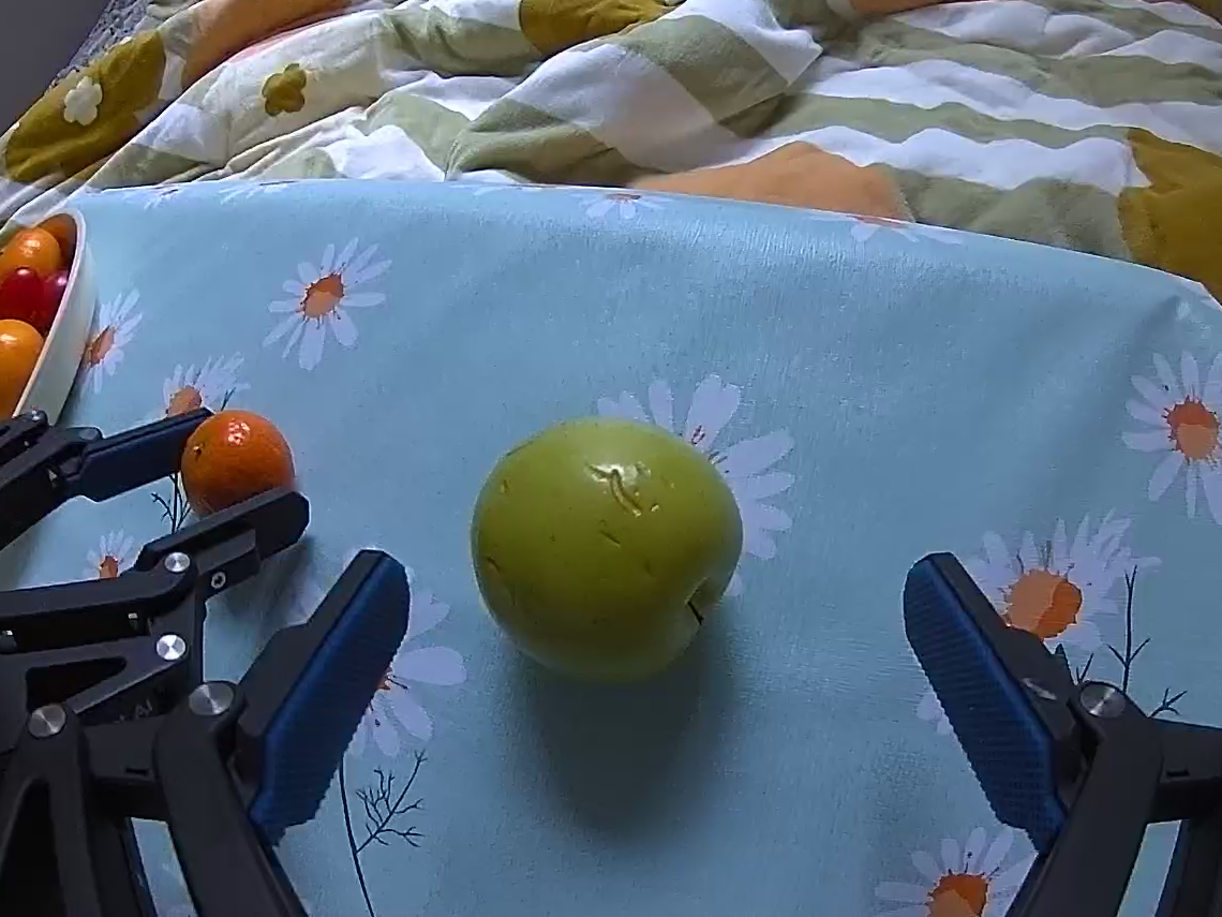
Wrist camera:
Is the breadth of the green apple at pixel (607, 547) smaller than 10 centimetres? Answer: Yes
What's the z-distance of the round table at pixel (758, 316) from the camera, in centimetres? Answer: Estimated at 18.5 centimetres.
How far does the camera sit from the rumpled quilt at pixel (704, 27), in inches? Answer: Depth: 17.8 inches.
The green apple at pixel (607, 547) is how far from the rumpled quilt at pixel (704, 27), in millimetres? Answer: Straight line: 458 millimetres.
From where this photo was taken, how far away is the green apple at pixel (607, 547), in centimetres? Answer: It's roughly 11.0 centimetres from the lens.
